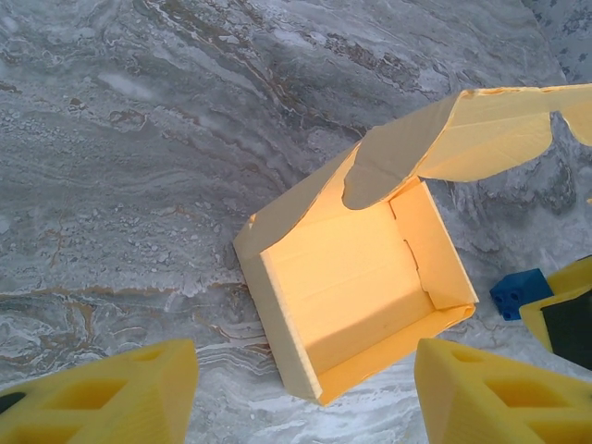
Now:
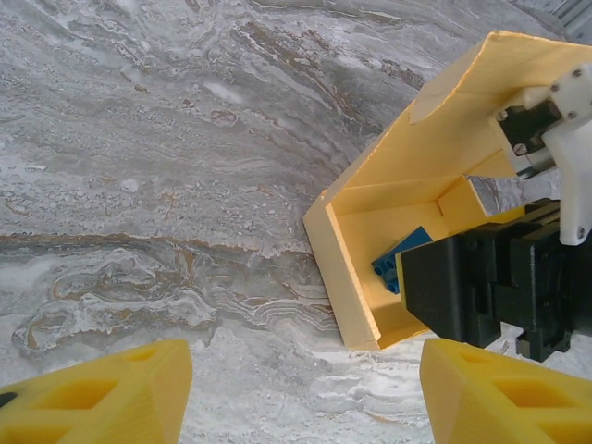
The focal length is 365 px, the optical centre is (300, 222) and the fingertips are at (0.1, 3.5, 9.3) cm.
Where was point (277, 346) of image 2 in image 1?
[205, 404]
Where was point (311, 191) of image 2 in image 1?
[243, 206]
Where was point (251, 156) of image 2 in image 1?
[165, 169]
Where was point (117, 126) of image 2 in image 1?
out of view
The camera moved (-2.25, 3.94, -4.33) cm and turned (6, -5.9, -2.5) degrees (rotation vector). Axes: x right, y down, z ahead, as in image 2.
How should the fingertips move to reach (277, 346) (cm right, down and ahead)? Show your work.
In image 1: (205, 404)
Lens distortion: small
Without the rotation = (205, 404) rotated by (-6, 5.9, 2.5) degrees = (231, 446)
Shift in y = 446 - 346 = 100 px
Pixels from centre = 446 - 222 = 224 px
Depth = (focal length · move down - pixels from centre · move ahead) / shift = (365 · 3.94 - 224 · (-4.33)) / 100 = (1438.1 - (-969.92)) / 100 = 2408.02 / 100 = 24.1 cm
Right of the camera = (x - centre x) · depth / focal length = (277 - 300) · 24.1 / 365 = -1.5 cm
Down from the camera = (y - centre y) · depth / focal length = (346 - 222) · 24.1 / 365 = 8.2 cm
From the fingertips = (right, down, depth) - fingertips = (-1.5, 8.2, 24.1) - (0.1, 3.5, 9.3) = (-1.6, 4.7, 14.8) cm
Would closing now pinch that exact spot? no
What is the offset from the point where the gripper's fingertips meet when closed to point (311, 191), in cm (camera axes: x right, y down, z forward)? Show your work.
In image 1: (243, 206)
Lens distortion: small
Without the rotation = (243, 206) rotated by (-6, 5.9, 2.5) degrees = (281, 243)
Shift in y = 243 - 191 = 52 px
Pixels from centre = 243 - 222 = 21 px
Depth = (focal length · move down - pixels from centre · move ahead) / shift = (365 · 3.94 - 21 · (-4.33)) / 52 = (1438.1 - (-90.93)) / 52 = 1529.03 / 52 = 29.4 cm
Right of the camera = (x - centre x) · depth / focal length = (311 - 300) · 29.4 / 365 = 0.9 cm
Down from the camera = (y - centre y) · depth / focal length = (191 - 222) · 29.4 / 365 = -2.5 cm
From the fingertips = (right, down, depth) - fingertips = (0.9, -2.5, 29.4) - (0.1, 3.5, 9.3) = (0.8, -6.0, 20.1) cm
Would closing now pinch that exact spot? no
